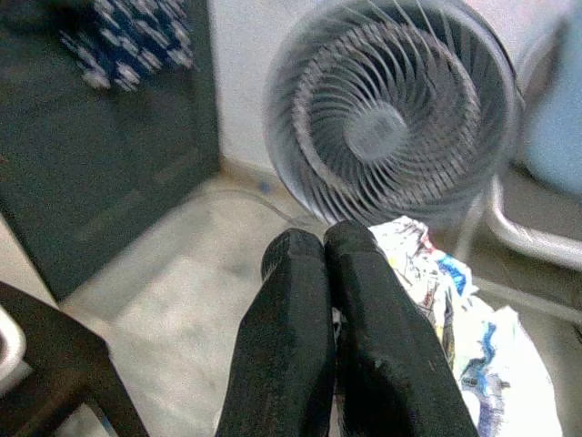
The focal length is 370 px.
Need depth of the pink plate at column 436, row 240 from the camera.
I'd need a view that shows the pink plate, and this one doesn't.
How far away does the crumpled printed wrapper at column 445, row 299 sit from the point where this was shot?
About 110 mm
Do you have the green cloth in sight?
No
